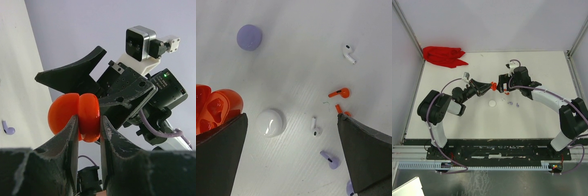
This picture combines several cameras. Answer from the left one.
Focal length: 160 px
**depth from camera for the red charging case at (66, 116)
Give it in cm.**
15.2 cm

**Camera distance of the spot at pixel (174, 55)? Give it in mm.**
780 mm

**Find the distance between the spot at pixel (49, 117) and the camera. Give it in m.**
0.154 m

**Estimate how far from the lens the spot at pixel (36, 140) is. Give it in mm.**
454 mm

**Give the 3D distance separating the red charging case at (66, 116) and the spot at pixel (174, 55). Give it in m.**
0.777 m

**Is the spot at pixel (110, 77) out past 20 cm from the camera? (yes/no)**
yes

